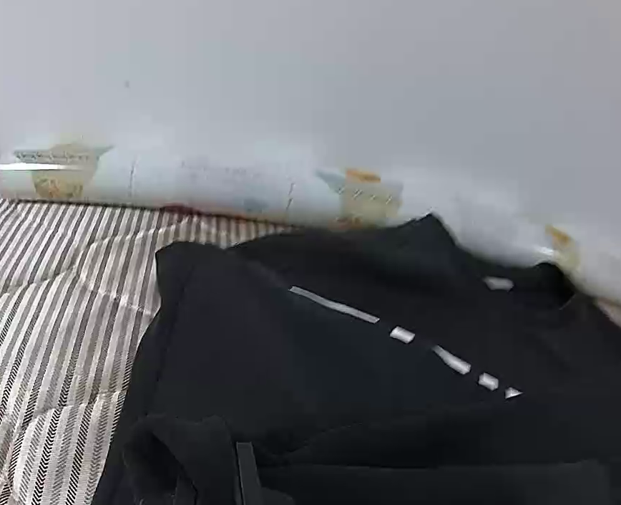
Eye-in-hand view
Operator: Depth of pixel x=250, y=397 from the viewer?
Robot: 18.8 centimetres
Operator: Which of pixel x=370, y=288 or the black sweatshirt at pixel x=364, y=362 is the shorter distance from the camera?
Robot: the black sweatshirt at pixel x=364, y=362
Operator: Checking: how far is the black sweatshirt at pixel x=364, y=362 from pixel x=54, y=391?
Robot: 16.4 centimetres
